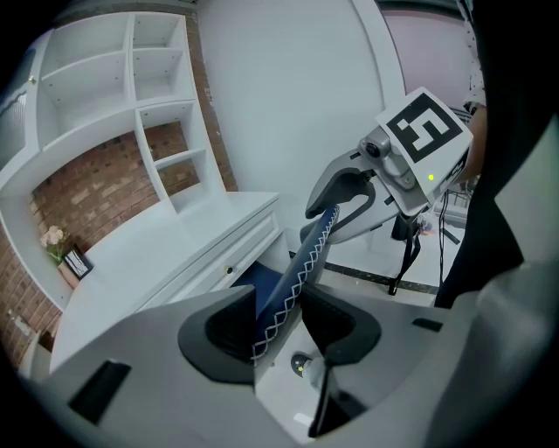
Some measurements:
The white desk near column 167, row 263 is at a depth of 0.251 m.
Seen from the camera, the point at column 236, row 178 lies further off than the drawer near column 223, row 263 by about 0.745 m.
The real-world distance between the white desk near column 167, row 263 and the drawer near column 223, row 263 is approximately 0.142 m.
